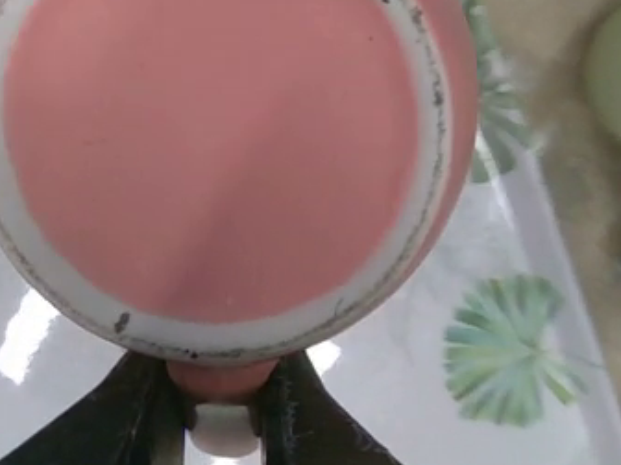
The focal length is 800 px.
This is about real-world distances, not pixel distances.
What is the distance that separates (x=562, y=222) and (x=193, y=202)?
11.53 inches

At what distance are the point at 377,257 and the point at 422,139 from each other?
0.014 metres

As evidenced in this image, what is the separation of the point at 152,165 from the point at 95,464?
0.104 feet

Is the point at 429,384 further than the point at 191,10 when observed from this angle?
Yes

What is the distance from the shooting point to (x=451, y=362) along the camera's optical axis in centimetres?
35.2

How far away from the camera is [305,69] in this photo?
85 mm

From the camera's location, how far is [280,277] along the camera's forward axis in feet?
0.294

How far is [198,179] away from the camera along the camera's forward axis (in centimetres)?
8.7

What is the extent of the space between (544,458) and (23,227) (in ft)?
1.080

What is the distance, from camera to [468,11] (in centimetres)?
32.6

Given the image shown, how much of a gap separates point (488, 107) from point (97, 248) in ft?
0.857

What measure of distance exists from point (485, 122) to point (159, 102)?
0.854 feet

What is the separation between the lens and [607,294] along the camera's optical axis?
364 mm

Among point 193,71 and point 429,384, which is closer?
point 193,71

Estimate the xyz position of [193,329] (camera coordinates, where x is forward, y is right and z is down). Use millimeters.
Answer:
(90, -13, 11)

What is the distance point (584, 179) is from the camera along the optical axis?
0.351 metres

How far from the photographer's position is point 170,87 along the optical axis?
8.5 centimetres

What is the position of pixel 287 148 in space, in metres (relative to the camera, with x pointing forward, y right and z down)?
(0.087, -0.003, -0.009)

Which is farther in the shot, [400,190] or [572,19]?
[572,19]

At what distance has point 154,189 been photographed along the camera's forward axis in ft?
0.284

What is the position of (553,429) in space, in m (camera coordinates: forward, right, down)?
(0.367, 0.109, 0.088)
